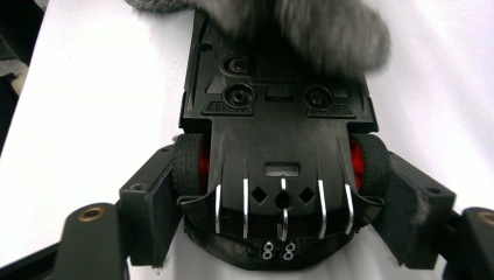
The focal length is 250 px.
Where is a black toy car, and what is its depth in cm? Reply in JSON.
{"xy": [280, 175], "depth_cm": 6.9}
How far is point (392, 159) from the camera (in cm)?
7.7
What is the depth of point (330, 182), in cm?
6.8
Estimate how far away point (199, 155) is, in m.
0.073
